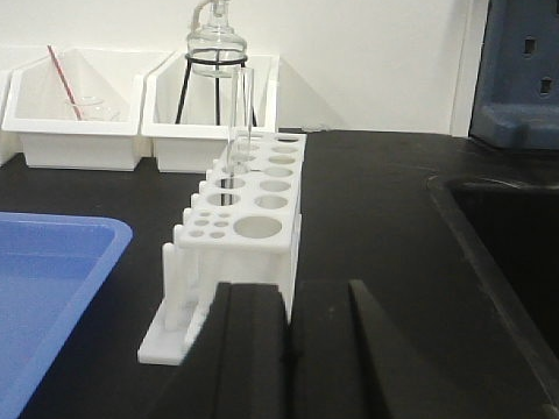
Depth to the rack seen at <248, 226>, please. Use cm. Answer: 38.1 cm.
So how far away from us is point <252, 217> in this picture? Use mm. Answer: 382 mm.
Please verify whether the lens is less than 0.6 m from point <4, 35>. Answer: No.
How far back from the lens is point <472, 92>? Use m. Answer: 0.857 m.
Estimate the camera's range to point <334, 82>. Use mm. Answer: 869 mm.
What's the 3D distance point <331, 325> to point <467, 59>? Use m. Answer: 0.823 m.
